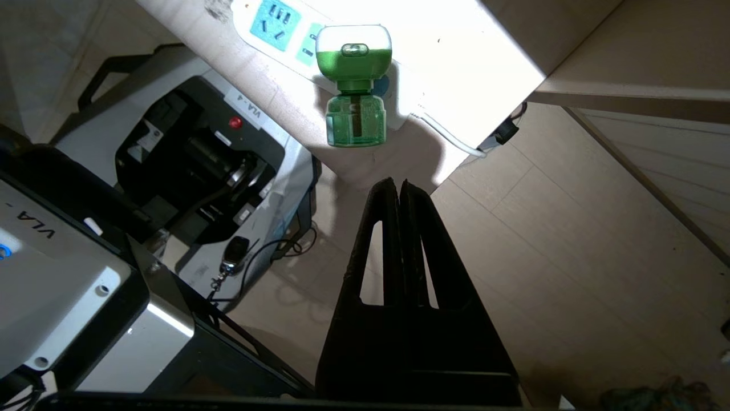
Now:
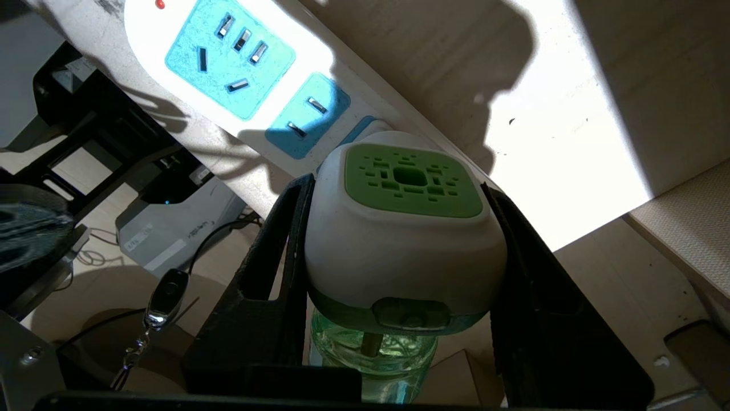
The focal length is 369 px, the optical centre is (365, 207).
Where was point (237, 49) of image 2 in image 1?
[278, 18]
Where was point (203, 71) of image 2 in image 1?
[264, 31]
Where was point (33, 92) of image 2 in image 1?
[114, 164]
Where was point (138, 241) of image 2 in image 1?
[196, 280]
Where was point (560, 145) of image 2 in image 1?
[472, 51]
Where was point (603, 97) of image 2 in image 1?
[487, 17]
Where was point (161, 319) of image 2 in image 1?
[232, 265]
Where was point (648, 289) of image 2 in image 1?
[684, 277]
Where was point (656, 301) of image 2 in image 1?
[697, 289]
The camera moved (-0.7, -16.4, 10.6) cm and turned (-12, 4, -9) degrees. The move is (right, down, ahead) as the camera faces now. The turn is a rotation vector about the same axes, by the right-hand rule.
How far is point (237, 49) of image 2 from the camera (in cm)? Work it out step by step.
Same point in image 1: (278, 18)
Lens distortion: small
Without the rotation = (278, 18) rotated by (12, -4, 9) degrees = (278, -114)
Shift in y = -114 - 49 = -163 px
Pixels from centre = -114 - 207 = -321 px
Depth = (focal length × move down - pixels from centre × move ahead) / shift = (369 × (-16.4) - (-321) × 10.6) / (-163) = (-6051.6 - (-3402.6)) / (-163) = -2649 / (-163) = 16.3 cm
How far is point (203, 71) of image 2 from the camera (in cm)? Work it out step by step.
Same point in image 1: (264, 31)
Lens distortion: small
Without the rotation = (264, 31) rotated by (12, -4, 9) degrees = (260, -100)
Shift in y = -100 - 71 = -171 px
Pixels from centre = -100 - 207 = -307 px
Depth = (focal length × move down - pixels from centre × move ahead) / shift = (369 × (-16.4) - (-307) × 10.6) / (-171) = (-6051.6 - (-3254.2)) / (-171) = -2797.4 / (-171) = 16.4 cm
